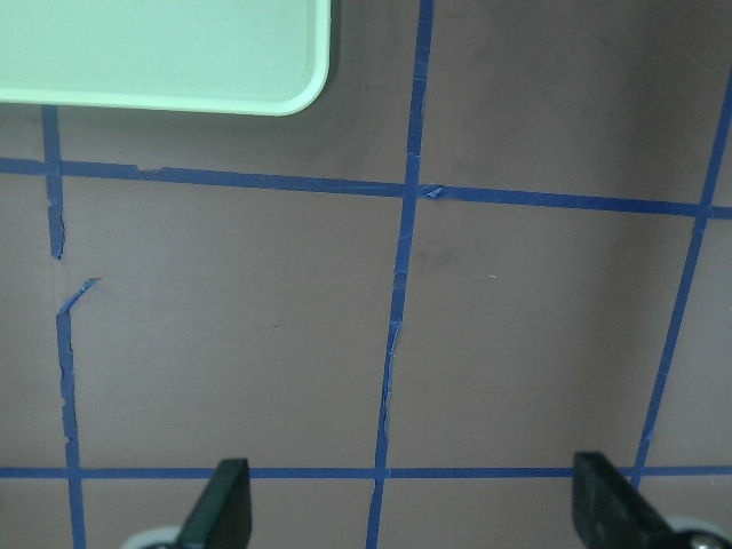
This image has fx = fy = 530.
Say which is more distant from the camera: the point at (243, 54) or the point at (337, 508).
The point at (337, 508).
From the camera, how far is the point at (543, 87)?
37.5 cm.
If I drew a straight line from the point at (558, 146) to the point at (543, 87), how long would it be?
4.4 cm.
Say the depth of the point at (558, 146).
38.8 cm.
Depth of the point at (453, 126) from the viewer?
37.5 cm.
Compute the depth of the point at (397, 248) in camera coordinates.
39.6 cm.
